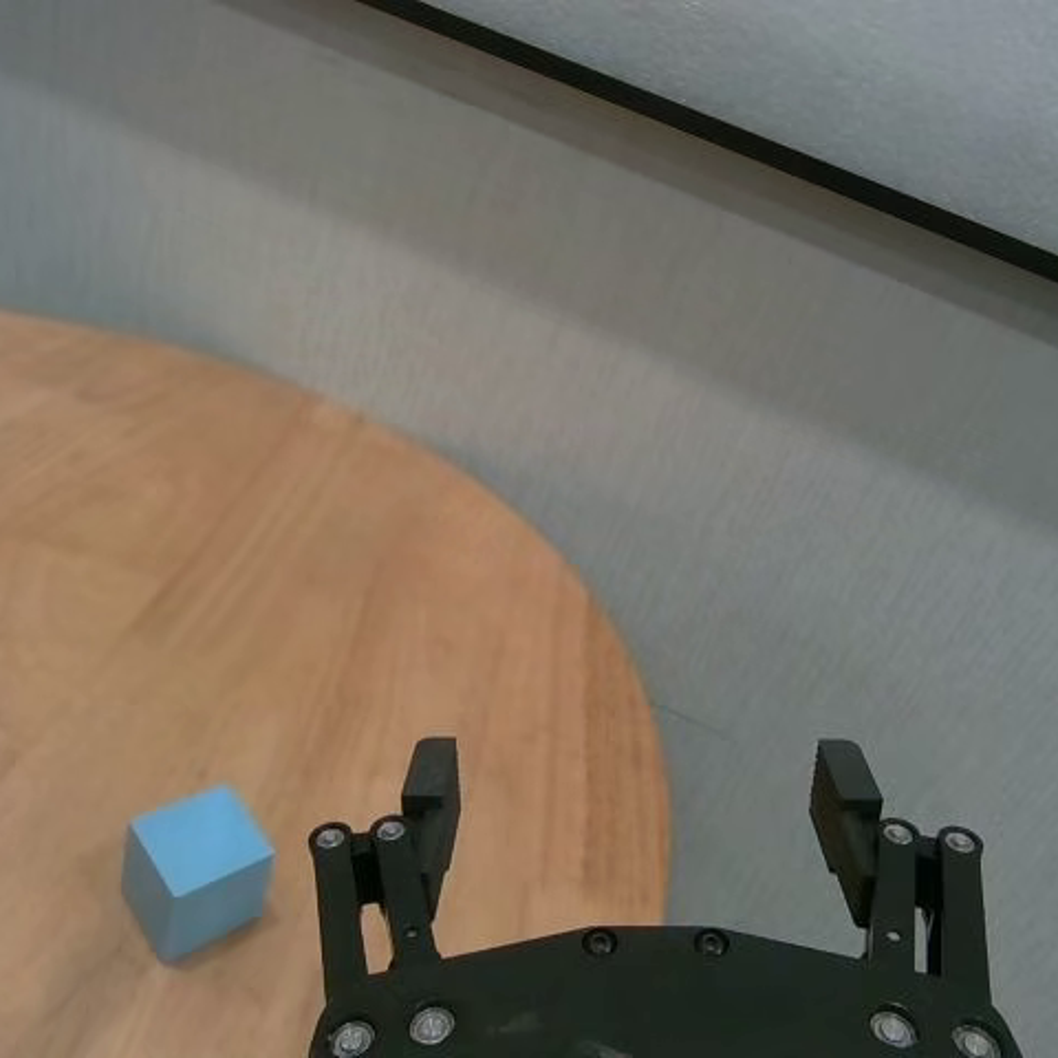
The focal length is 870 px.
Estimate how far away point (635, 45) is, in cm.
44.8
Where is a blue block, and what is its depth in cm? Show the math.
Pixel: (197, 871)
Endpoints: (127, 905), (262, 834)
Size in pixels = sqrt((262 - 127)^2 + (905 - 834)^2) = 153 px
True size: about 4.4 cm
Distance from the camera = focal length * true size / size in pixels = 870 * 4.4 / 153 = 25.0 cm
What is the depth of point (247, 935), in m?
0.259
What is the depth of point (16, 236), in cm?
61.0
